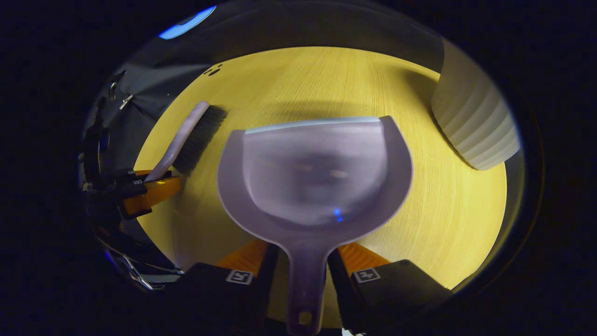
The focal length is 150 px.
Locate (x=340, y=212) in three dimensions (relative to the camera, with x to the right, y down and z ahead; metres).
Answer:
(0.041, 0.045, 0.137)

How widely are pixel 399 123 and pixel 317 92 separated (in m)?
0.133

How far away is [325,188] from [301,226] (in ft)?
0.164

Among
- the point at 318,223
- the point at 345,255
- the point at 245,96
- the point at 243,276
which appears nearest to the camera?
the point at 243,276

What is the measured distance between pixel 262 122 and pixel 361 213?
0.183 meters

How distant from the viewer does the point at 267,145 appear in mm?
166

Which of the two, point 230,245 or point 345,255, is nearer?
point 345,255

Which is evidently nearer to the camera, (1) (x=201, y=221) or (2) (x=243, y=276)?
(2) (x=243, y=276)

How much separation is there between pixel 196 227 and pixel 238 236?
83 mm

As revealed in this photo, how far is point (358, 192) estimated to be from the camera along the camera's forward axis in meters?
0.140

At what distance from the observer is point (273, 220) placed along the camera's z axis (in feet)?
0.468

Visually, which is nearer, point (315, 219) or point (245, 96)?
point (315, 219)

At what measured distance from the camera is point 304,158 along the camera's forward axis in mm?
159

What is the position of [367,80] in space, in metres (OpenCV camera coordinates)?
(0.118, -0.177, 0.191)

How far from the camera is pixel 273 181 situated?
0.524 feet

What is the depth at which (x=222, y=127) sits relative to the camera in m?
0.217

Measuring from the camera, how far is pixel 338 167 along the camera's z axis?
151 millimetres

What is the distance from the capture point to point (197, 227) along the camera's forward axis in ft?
0.558

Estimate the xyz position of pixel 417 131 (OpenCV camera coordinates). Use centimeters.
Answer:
(16.1, -6.2, 14.9)

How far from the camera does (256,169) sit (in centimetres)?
16.6

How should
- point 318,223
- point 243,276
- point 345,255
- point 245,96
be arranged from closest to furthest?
point 243,276 < point 345,255 < point 318,223 < point 245,96

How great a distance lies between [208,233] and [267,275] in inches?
5.38

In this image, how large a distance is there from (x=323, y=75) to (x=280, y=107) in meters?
0.112
